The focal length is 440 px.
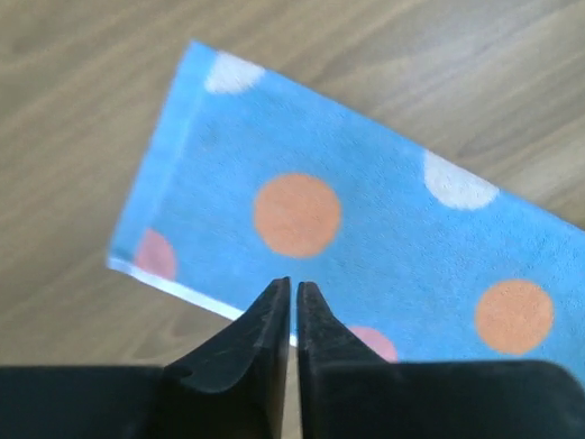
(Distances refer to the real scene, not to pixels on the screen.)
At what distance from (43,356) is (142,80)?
0.159 metres

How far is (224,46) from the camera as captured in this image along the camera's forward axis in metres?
0.223

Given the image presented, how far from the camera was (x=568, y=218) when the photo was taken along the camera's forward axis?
237 mm

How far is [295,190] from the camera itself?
0.233 m

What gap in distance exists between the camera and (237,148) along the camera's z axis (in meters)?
0.229

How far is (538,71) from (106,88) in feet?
0.727

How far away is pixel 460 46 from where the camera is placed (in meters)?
0.224

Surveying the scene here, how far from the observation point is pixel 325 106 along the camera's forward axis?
22.7 cm

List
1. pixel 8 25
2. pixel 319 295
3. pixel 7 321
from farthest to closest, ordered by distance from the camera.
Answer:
pixel 7 321
pixel 8 25
pixel 319 295

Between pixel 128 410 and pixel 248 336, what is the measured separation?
0.063 m

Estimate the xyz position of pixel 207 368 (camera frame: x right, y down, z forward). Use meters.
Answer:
(-0.015, 0.026, 0.075)

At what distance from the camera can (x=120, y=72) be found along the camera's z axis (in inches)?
8.80

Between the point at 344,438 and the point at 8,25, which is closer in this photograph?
the point at 344,438

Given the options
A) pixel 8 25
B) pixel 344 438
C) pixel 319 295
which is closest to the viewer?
pixel 344 438

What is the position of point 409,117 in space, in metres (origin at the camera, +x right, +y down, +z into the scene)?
(0.061, -0.053, 0.229)

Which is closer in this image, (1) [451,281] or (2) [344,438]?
(2) [344,438]

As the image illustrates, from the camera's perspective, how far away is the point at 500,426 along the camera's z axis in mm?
30

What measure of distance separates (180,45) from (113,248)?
110 millimetres

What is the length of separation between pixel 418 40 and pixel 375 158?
6.3cm

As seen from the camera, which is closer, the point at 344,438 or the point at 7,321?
the point at 344,438

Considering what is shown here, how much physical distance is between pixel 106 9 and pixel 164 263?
0.128 metres

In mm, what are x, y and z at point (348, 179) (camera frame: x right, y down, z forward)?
(30, -21, 232)

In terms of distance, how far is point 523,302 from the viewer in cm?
24.3
